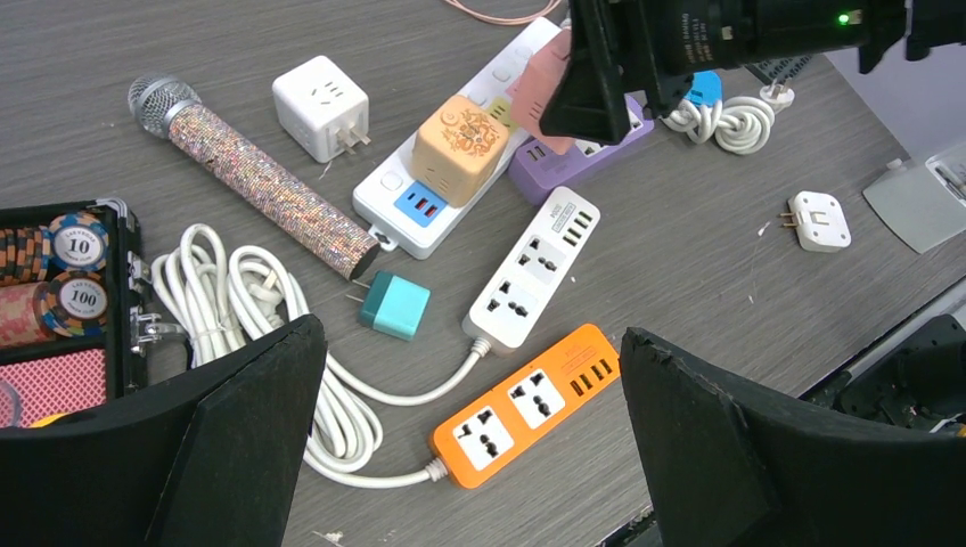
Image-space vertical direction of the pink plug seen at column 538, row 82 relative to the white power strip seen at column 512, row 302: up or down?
Up.
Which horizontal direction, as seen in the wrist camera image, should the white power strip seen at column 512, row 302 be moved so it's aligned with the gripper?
Left.
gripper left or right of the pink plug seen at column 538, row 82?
Left.
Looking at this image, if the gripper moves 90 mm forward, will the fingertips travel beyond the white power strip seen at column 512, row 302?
No.
